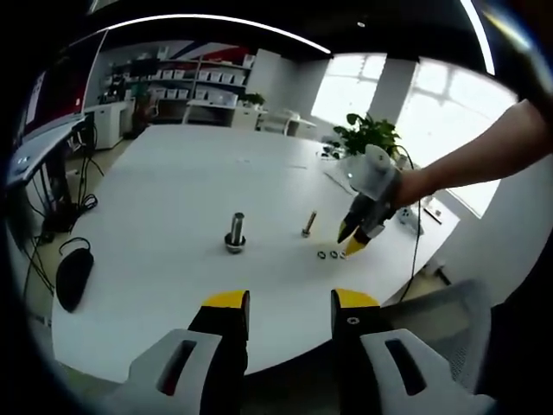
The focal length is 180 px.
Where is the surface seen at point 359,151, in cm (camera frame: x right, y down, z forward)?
(39.8, -32.4, 92.0)

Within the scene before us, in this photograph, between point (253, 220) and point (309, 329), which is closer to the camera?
point (309, 329)

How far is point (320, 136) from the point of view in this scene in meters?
3.732

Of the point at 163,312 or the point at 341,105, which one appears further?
the point at 341,105

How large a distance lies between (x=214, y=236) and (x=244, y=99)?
3424 mm

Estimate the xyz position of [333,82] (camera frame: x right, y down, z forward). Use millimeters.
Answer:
(1016, -2863, 3284)

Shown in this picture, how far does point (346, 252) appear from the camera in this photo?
33.2cm

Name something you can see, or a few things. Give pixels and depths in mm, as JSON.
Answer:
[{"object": "large stud", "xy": [308, 225], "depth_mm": 366}]

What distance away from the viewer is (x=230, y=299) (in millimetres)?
89

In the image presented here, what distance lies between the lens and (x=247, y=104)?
295.8 cm

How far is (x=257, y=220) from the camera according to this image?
0.379 m

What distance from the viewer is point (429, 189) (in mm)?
241

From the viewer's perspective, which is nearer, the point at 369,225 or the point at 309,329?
the point at 309,329

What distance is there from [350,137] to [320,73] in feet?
13.094

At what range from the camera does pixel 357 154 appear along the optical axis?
92.9 centimetres

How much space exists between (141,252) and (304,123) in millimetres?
3331

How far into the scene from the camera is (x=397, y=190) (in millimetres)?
258

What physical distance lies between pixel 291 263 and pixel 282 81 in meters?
5.608
